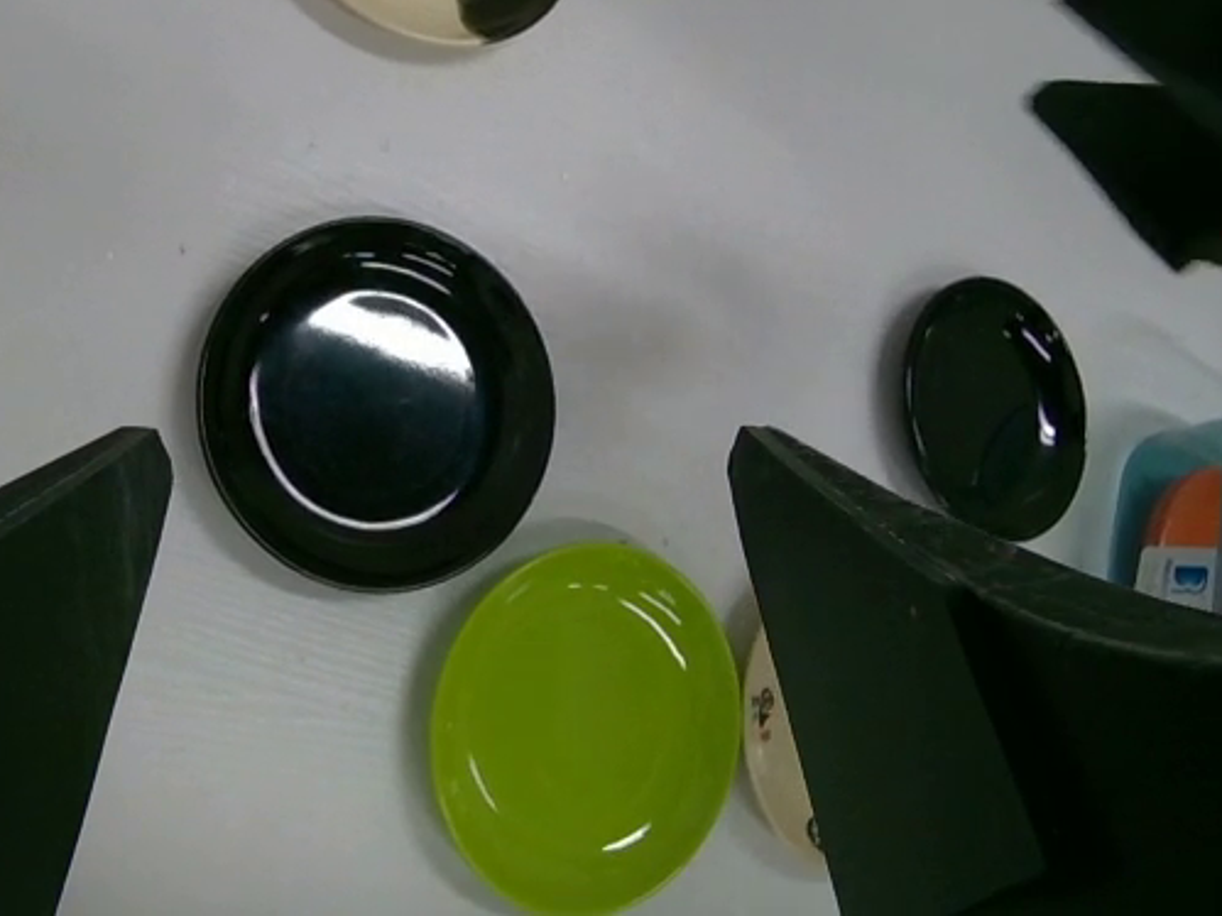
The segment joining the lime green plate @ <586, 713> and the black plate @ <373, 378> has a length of 17.0 cm.
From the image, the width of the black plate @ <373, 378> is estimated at 14.9 cm.
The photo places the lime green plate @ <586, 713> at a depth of 40.9 cm.
